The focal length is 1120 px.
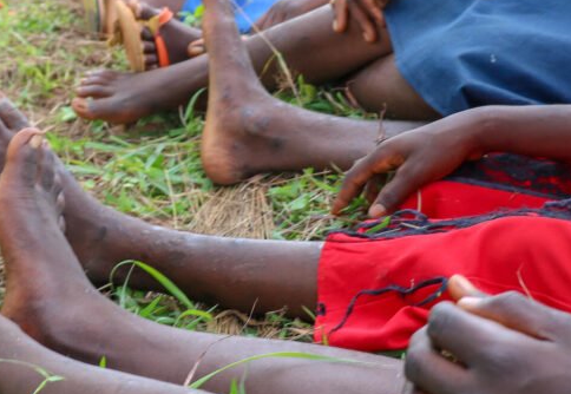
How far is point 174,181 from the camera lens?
7.86ft

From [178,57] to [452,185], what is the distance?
1.03 metres

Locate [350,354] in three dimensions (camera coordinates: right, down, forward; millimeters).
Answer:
(94, 226, 1625)

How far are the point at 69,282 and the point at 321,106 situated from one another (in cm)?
98

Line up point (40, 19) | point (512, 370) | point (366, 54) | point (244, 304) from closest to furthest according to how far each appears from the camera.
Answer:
1. point (512, 370)
2. point (244, 304)
3. point (366, 54)
4. point (40, 19)

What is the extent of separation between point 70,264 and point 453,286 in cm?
83

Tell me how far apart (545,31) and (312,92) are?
0.66m

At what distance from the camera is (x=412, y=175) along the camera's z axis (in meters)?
1.89

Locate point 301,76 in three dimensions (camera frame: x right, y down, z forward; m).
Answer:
(0.04, -0.28, 2.59)

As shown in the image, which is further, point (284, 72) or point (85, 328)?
point (284, 72)

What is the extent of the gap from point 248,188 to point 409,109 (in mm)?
383

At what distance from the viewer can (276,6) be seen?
2.84 metres

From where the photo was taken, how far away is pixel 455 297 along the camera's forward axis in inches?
46.9

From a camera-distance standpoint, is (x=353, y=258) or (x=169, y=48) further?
(x=169, y=48)

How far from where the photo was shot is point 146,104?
2.57 meters

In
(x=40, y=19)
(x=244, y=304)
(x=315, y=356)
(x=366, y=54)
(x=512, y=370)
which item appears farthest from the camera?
(x=40, y=19)

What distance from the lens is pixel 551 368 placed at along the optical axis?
3.51 feet

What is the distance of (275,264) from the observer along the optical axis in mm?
1861

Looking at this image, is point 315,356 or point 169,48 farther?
point 169,48

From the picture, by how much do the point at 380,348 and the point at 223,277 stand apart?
0.36m

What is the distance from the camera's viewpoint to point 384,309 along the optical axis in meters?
1.70

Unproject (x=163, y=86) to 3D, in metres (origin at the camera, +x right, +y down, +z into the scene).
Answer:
(-0.28, -0.25, 2.57)

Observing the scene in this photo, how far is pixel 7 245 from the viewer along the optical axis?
1844 mm
